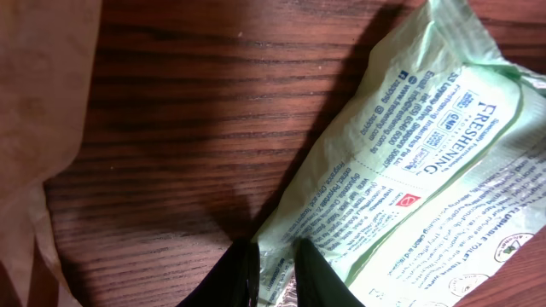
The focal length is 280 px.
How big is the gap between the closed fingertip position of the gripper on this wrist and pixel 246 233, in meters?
0.011

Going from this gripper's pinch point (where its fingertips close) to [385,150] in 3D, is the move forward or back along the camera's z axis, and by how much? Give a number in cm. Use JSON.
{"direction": "back", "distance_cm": 1.8}

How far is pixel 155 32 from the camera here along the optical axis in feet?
0.206

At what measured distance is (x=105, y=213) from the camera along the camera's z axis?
0.080 metres

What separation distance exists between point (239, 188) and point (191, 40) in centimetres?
4.5

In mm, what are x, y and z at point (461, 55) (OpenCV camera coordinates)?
(48, -25, 70)

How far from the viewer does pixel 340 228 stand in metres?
0.090

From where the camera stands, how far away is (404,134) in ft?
0.247

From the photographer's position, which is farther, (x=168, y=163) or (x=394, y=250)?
(x=394, y=250)

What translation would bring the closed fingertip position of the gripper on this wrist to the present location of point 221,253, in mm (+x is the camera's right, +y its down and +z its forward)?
(-18, 2, 3)

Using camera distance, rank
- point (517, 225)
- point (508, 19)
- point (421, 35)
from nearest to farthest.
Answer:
1. point (421, 35)
2. point (508, 19)
3. point (517, 225)

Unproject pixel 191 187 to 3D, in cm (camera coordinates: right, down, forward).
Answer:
(-2.5, 1.0, 8.3)

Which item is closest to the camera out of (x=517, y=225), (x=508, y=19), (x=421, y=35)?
(x=421, y=35)

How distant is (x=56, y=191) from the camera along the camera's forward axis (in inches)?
2.88

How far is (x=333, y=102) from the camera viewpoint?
8.3cm

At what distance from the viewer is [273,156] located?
86 mm

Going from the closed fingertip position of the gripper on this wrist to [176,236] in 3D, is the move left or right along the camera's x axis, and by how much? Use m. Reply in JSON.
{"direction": "left", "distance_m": 0.031}

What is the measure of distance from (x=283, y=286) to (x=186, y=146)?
2.42 inches

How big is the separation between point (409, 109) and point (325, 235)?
1.84 inches

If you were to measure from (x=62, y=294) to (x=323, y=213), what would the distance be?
0.263ft

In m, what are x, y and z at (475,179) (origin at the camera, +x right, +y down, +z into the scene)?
(0.069, 0.009, 0.094)

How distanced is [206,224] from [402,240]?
72 mm

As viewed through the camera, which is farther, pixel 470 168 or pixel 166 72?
pixel 470 168

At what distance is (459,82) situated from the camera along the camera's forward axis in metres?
0.069

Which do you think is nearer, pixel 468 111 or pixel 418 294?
pixel 468 111

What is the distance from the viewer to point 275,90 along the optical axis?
0.077 metres
